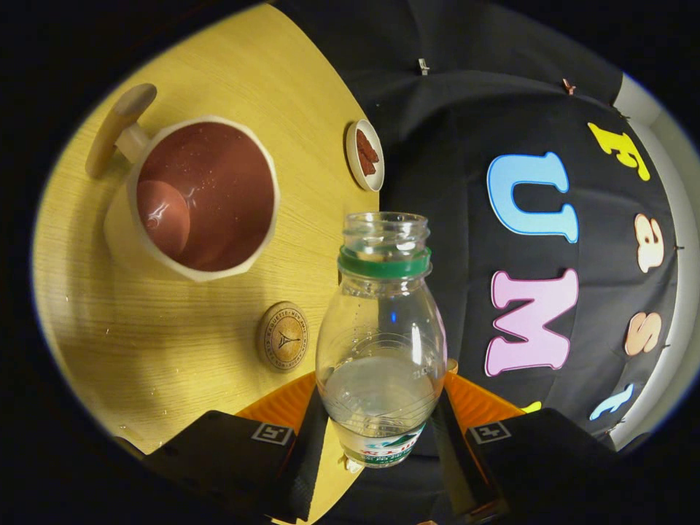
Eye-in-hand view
Query: please estimate depth for point (477, 431)
Result: 57 mm
Query: Which of these two is further from the camera: point (526, 151), point (359, 421)?
Result: Point (526, 151)
Query: Does the camera see point (484, 203) from a shorter distance than point (539, 417)?
Result: No
Query: Give me the depth of point (354, 165).
Result: 485 mm
Query: How far away does point (537, 391) sit from the point where this was shot?
Result: 470 mm
Query: In three-dimensional space, how far apart are point (484, 203) and point (359, 421)?
Result: 665 mm
Query: What is the Euclidean distance between point (526, 151) and point (539, 417)?
Result: 814 mm
